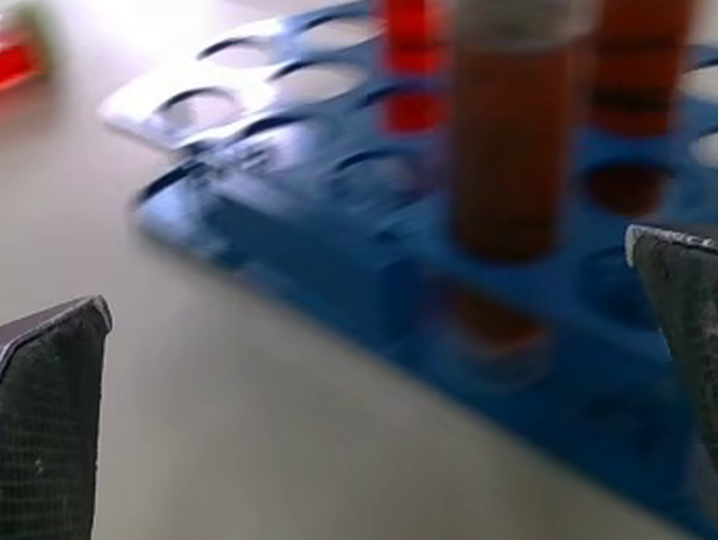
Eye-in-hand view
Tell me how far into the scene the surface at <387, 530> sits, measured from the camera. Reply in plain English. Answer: 177 mm or so.
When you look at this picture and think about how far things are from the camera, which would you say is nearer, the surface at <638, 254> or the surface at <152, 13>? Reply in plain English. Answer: the surface at <638, 254>
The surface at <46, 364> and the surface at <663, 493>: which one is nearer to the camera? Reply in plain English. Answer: That's the surface at <46, 364>.
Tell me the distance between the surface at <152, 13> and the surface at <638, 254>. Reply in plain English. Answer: approx 340 mm
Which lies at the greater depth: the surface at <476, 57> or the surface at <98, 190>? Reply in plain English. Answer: It's the surface at <98, 190>.
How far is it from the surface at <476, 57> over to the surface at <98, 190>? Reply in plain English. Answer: About 170 mm.
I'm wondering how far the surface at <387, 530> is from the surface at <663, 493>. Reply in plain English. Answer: That's roughly 58 mm.
